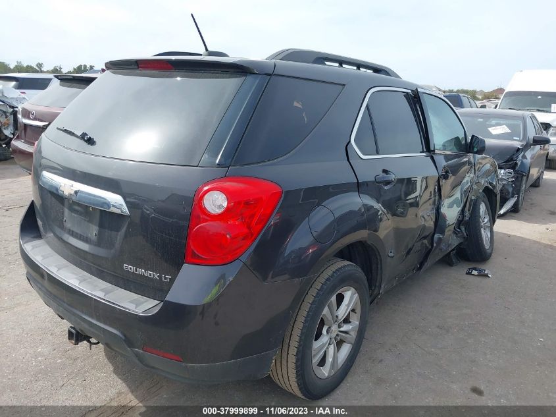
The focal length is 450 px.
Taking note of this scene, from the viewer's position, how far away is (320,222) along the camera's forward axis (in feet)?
7.07

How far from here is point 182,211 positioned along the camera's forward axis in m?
1.89

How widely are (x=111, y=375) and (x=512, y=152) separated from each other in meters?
6.47

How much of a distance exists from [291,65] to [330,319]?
53.9 inches

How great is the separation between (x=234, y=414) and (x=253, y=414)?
0.10 meters

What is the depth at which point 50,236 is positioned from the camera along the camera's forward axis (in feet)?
8.14

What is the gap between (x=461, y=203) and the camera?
3969 mm

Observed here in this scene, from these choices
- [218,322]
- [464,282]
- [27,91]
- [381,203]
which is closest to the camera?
[218,322]

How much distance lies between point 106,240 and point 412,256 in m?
2.10

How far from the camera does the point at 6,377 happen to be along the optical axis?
2568mm

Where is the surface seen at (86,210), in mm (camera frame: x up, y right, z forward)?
(-10, -927, 2168)

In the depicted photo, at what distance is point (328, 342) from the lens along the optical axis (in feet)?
8.05

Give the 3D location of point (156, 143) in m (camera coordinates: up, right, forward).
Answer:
(0.30, -0.56, 2.07)

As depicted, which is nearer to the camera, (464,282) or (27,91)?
(464,282)

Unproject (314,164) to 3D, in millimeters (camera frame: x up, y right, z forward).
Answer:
(218, 179, 2217)

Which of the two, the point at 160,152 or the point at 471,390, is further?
the point at 471,390

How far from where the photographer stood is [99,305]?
204cm

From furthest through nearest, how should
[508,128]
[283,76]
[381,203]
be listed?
[508,128] > [381,203] > [283,76]

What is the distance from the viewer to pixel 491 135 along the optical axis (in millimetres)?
7590

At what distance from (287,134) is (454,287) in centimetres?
269

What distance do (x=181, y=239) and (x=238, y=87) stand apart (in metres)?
0.76

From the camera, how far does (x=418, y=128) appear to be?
331cm
